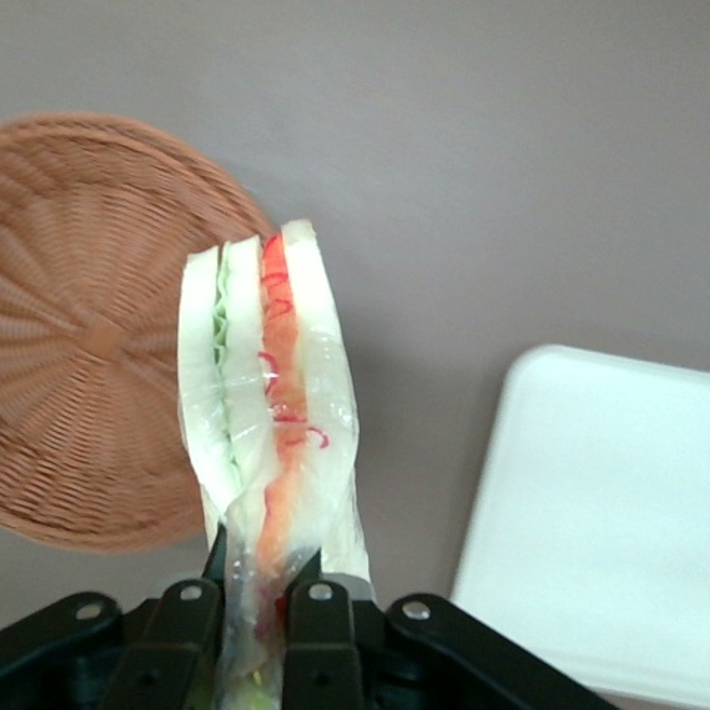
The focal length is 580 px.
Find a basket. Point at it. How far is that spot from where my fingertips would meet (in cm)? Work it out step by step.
Where the fingertips would meet: pixel (273, 546), depth ≈ 16.3 cm
Basket: pixel (27, 274), depth ≈ 41.4 cm
Forward = object depth - fingertip depth = 41.4 - 16.3 = 25.1 cm
Right of the fingertips ≈ -19.7 cm
Down from the fingertips ≈ -11.7 cm
Distance = √(forward² + right² + down²) = √(25.1² + (-19.7)² + (-11.7)²) = 34.0 cm
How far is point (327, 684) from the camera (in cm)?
8.4
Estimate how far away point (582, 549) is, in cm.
44.8
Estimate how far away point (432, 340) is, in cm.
42.5
